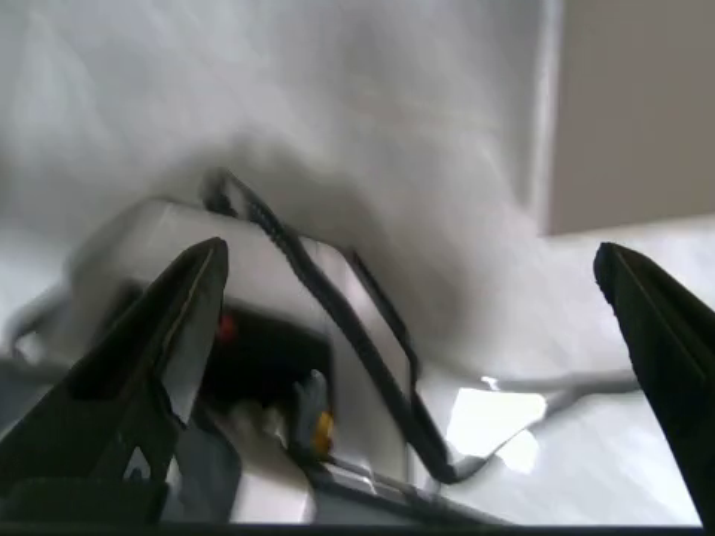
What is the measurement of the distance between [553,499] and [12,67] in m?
1.096

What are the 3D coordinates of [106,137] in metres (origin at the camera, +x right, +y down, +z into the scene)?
(-0.414, -0.216, 0.830)

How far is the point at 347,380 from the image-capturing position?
52.1 cm

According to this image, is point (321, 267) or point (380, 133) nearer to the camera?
point (321, 267)

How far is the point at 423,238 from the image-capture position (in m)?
0.742

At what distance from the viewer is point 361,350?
514 mm

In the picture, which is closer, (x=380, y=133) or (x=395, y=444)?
(x=395, y=444)

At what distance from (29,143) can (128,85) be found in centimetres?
20.4

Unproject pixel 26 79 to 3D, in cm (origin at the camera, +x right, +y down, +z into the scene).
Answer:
(-55.2, -31.5, 84.2)

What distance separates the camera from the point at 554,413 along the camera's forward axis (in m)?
0.730

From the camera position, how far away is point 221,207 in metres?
0.572

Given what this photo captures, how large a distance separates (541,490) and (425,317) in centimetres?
32.1

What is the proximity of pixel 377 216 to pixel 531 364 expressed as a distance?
32.2cm

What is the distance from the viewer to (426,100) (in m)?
0.738

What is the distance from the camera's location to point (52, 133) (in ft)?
2.775

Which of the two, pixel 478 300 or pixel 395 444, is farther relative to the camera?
pixel 478 300

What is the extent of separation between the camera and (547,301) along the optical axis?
28.17 inches

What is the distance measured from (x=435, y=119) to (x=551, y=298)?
319 millimetres

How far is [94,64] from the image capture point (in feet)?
2.720

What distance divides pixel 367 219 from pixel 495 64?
0.299m

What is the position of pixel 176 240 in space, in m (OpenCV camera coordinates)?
(-0.200, -0.031, 0.555)
